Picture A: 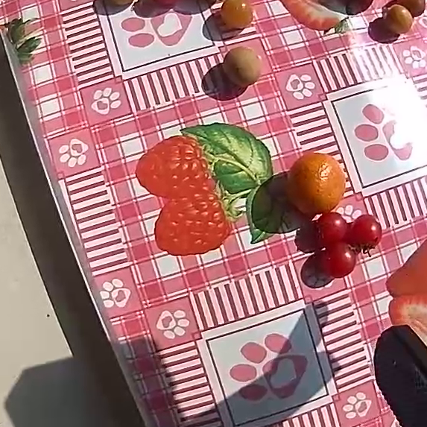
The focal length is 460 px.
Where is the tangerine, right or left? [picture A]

Right.

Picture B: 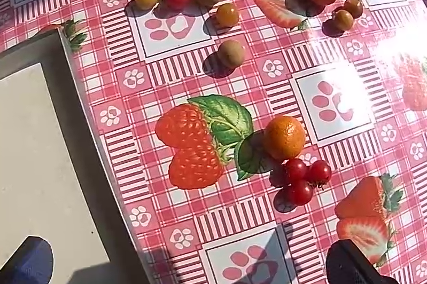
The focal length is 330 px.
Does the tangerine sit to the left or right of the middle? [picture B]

Right.

